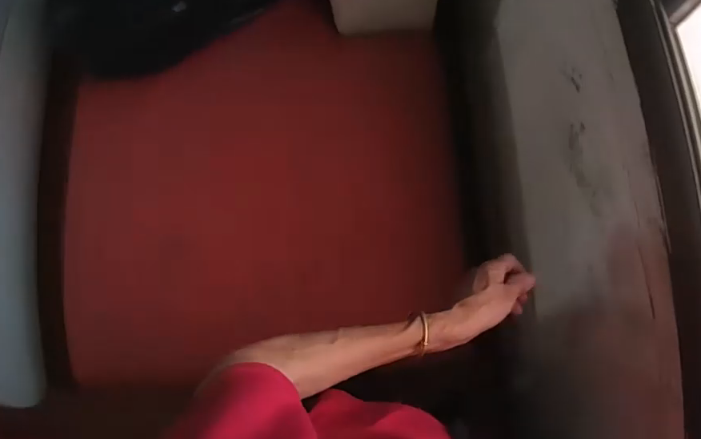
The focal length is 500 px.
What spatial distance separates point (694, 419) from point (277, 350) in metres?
0.417

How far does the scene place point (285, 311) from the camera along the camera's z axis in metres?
0.935

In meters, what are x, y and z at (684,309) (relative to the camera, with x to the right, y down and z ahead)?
(0.330, 0.095, 0.410)

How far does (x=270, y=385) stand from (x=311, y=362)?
0.089 m

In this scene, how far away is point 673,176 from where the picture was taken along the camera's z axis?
418mm

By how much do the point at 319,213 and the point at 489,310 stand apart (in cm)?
56.3

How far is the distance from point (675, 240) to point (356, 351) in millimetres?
335

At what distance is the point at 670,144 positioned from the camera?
1.368 feet

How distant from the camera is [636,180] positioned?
19.65 inches

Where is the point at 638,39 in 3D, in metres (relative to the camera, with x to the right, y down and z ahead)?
(0.308, -0.201, 0.451)

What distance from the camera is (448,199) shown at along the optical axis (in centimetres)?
101.6

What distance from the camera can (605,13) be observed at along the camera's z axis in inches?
20.59

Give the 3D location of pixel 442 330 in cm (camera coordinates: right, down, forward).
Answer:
(8.6, 10.7, 46.4)

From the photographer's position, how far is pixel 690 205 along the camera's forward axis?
389 mm

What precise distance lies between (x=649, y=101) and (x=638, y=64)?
0.157 feet

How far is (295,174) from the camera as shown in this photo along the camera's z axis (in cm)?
101.2

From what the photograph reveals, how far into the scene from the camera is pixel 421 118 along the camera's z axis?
3.373ft
